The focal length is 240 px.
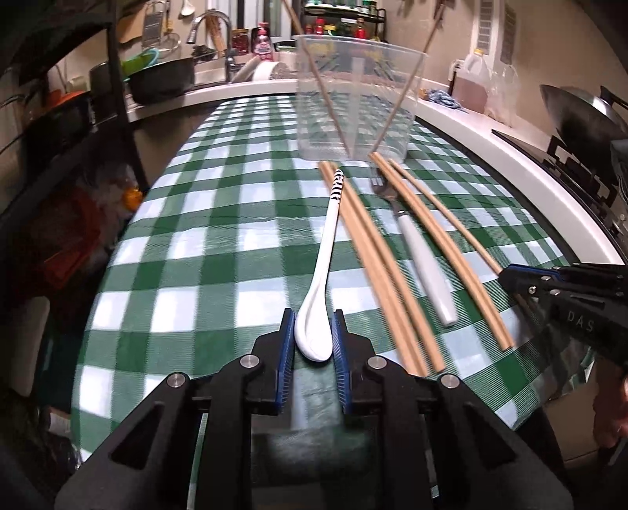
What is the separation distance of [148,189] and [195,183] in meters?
0.664

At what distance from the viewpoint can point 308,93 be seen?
219 mm

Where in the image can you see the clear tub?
(357, 93)

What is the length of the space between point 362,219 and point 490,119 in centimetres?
80.8

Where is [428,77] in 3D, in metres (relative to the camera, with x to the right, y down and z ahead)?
(0.435, -0.679, 0.658)

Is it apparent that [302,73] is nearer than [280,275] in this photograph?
No

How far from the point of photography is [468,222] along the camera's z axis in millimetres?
205

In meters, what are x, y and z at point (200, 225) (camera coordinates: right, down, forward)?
(-0.095, -0.024, 0.185)

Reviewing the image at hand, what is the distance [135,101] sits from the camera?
44.5 centimetres

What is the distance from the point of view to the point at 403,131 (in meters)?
0.260

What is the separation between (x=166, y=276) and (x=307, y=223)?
0.116m

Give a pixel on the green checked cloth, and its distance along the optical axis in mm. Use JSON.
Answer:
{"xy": [220, 235], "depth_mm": 177}

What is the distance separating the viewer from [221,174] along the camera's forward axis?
0.245m

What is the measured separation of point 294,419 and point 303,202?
0.557 ft

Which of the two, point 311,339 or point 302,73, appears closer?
point 311,339

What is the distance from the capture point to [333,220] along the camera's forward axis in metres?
0.186

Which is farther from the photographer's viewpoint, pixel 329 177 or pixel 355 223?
pixel 329 177

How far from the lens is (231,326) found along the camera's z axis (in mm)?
127

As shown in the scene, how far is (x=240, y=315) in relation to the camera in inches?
5.19
